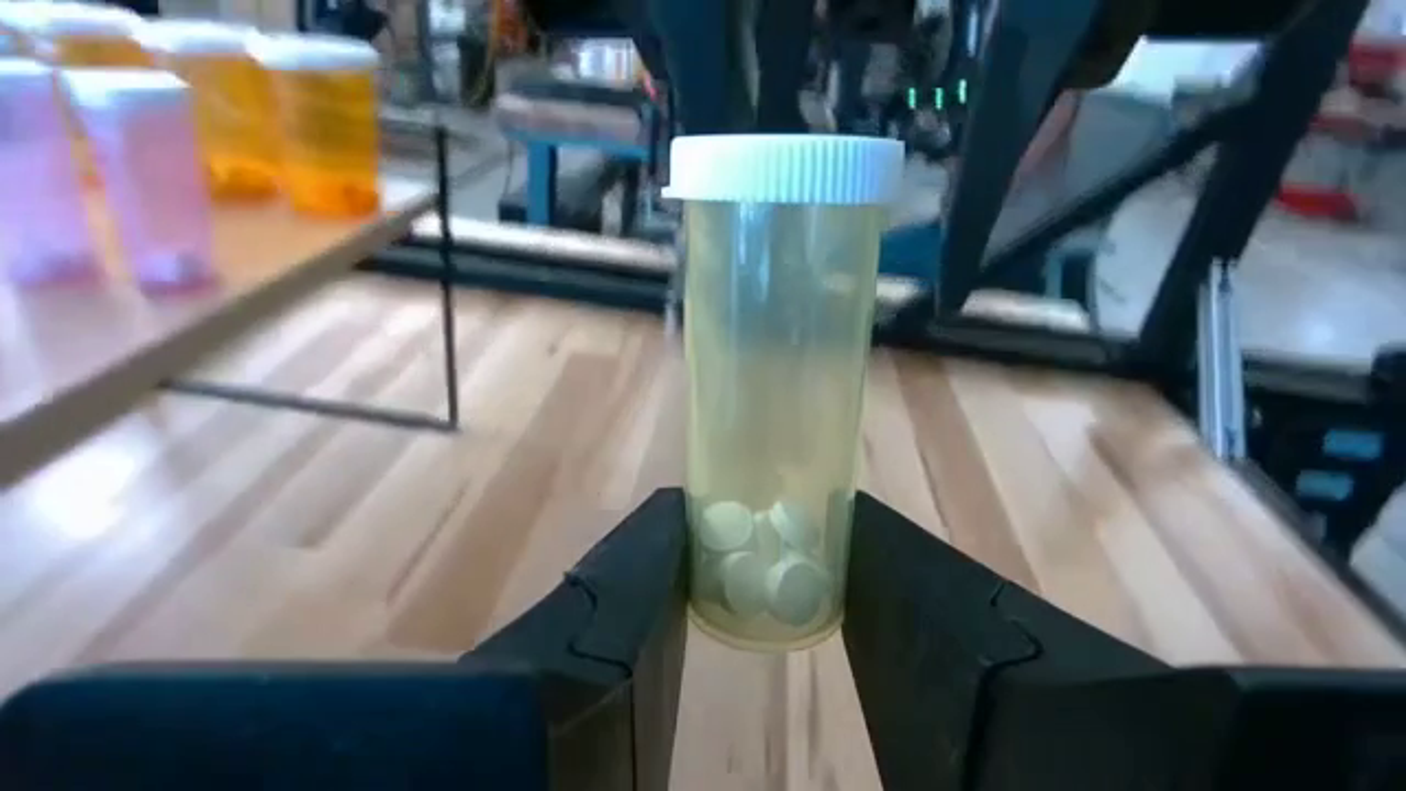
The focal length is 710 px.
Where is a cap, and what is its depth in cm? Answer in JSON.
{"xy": [743, 168], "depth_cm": 7.6}
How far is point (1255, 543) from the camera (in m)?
0.424
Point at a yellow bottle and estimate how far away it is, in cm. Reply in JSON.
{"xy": [319, 67], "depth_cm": 27.6}
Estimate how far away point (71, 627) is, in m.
0.281
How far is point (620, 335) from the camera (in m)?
0.576
